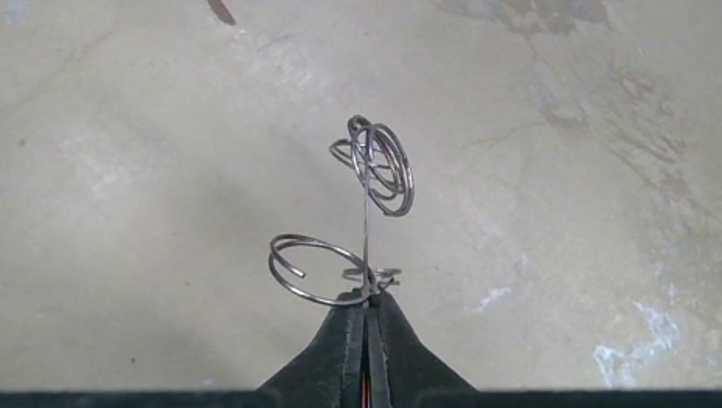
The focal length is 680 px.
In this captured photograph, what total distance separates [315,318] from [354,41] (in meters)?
0.175

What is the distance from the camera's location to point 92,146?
391 mm

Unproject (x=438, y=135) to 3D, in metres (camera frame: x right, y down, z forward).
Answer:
(0.048, -0.042, 0.413)

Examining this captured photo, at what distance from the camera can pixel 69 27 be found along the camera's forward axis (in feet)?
1.344

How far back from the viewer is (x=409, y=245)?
39.3 centimetres

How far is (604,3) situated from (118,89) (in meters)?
0.322

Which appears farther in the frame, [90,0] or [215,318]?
[90,0]

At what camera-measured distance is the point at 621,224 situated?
0.409 metres

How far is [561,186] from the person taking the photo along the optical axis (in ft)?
1.351

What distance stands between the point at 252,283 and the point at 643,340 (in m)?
0.227

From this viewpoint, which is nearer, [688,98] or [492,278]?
[492,278]

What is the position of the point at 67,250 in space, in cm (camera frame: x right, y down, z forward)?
(-16.1, 2.5, 37.5)

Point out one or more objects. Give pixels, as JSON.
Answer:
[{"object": "keyring", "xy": [323, 264]}]

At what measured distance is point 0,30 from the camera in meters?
0.406

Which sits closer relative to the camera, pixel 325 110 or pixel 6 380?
pixel 6 380

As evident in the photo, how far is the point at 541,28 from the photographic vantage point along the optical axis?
440 mm

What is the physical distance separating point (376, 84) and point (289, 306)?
0.146 m

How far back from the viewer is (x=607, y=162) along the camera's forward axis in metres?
0.419
